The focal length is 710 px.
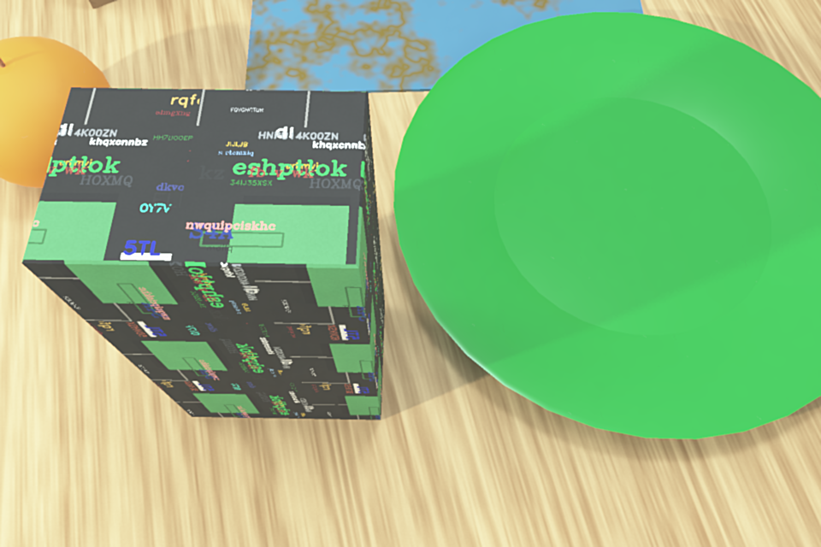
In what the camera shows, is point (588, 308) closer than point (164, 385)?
No

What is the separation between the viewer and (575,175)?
408 millimetres

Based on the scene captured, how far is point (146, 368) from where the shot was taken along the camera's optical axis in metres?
0.284

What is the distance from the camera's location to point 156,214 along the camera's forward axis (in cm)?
20.4

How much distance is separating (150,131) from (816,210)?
0.348 m

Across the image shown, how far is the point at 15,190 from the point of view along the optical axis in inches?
16.19

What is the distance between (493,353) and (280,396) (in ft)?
0.344

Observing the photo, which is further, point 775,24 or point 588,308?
point 775,24

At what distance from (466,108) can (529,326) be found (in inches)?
5.45

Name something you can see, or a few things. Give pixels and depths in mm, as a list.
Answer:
- plate (623, 222): 395 mm

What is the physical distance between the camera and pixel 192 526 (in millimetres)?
332

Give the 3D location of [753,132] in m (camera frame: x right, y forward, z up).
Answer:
(0.201, 0.416, 0.082)

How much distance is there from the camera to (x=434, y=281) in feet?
1.202

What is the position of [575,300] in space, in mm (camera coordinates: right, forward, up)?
(87, 375, -14)

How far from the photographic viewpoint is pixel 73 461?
0.345 metres

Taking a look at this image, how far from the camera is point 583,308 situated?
1.223 ft

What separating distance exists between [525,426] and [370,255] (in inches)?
5.88

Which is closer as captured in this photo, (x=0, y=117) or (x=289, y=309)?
(x=289, y=309)
